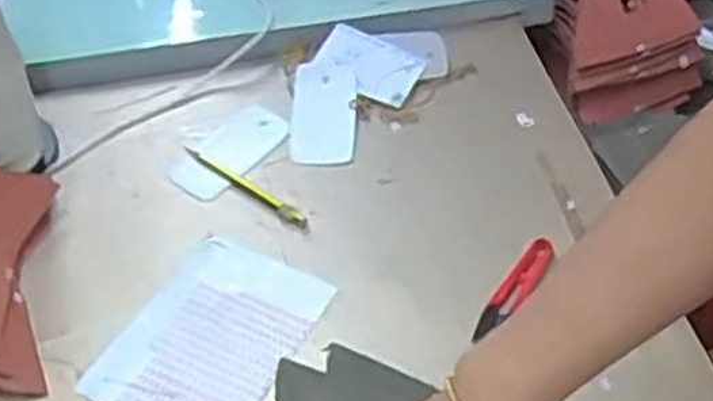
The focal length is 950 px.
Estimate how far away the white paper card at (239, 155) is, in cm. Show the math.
Edges: (174, 185), (272, 111)
True size parallel to the image plane ≈ 10.0 cm
Apparent size = √((272 − 174)² + (185 − 111)²) = 123 px
Distance = focal length × true size / apparent size = 950 × 10.0 / 123 = 77.2 cm
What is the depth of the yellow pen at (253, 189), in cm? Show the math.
Edges: (186, 153), (308, 225)
True size parallel to the image plane ≈ 11.1 cm
Apparent size = √((308 − 186)² + (225 − 153)²) = 142 px
Distance = focal length × true size / apparent size = 950 × 11.1 / 142 = 74.3 cm
